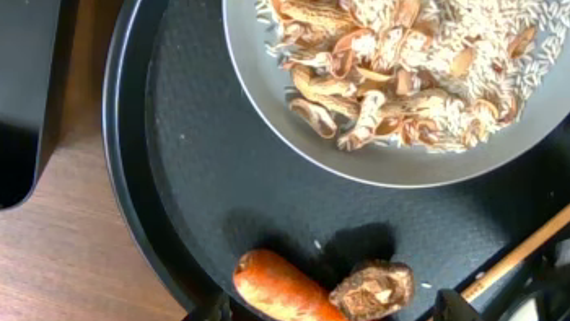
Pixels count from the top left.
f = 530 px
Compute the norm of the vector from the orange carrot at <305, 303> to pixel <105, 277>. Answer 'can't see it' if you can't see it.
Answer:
130mm
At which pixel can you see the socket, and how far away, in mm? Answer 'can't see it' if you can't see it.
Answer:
can't see it
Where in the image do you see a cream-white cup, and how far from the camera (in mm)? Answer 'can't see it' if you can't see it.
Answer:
can't see it
